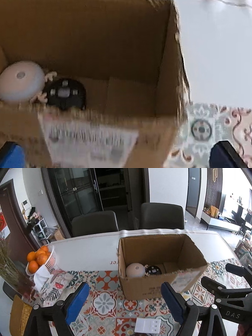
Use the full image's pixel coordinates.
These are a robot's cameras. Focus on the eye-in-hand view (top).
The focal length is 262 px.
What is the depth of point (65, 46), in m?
0.331
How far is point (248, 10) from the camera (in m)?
0.499
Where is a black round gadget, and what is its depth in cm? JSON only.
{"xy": [66, 94], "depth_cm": 33.0}
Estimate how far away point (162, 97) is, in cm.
28.3
